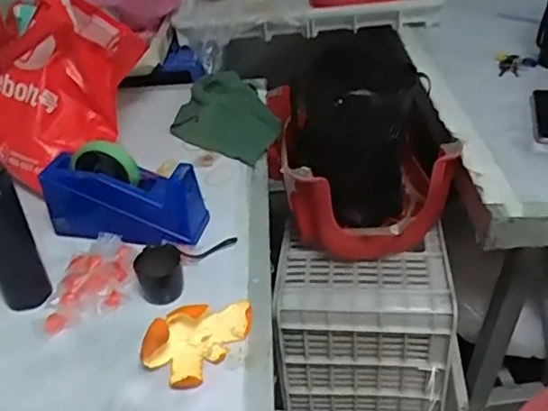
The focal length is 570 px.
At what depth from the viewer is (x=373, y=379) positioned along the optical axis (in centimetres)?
92.8

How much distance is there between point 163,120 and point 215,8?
0.271 metres

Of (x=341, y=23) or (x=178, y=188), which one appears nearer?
(x=178, y=188)

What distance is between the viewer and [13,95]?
854 mm

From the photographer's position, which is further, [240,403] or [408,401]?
[408,401]

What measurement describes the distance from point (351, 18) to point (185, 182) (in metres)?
0.755

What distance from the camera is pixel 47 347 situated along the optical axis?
2.027 ft

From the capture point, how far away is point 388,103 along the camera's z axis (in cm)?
86.0

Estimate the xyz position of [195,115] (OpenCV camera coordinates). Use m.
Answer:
(-0.136, -0.155, 0.985)

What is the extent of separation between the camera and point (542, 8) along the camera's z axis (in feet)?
4.512

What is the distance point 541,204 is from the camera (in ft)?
2.408

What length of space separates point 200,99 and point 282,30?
1.019ft

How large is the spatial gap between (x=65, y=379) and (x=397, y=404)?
57.5 cm

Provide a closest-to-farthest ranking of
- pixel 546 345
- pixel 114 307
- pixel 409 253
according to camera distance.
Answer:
pixel 114 307 → pixel 409 253 → pixel 546 345

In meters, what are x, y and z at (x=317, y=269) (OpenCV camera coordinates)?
(0.070, 0.103, 0.912)

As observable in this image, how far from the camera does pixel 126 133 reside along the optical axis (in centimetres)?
122.7

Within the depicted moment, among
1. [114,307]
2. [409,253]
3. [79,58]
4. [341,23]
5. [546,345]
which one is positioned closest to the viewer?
[114,307]

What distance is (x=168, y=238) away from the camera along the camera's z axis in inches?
28.77

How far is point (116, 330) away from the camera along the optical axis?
0.634 meters

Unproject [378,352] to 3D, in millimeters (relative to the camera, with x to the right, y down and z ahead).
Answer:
(161, 229, 887)

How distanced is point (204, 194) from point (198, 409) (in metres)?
0.332

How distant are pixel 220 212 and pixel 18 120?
0.326 metres

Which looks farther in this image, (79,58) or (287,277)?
(287,277)
